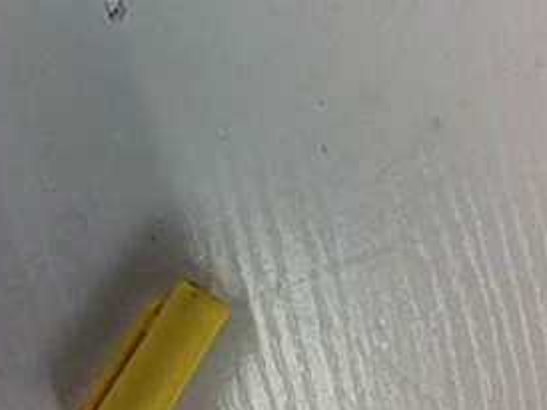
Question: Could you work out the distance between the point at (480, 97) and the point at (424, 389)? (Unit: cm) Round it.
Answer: 7 centimeters

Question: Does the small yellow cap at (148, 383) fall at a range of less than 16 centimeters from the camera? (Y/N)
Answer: Y

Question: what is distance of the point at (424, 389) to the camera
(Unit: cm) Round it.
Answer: 15 centimeters

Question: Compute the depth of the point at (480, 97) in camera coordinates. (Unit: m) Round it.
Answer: 0.14 meters

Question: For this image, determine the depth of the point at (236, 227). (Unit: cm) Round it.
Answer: 13 centimeters

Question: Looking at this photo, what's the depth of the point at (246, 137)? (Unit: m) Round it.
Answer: 0.13 meters

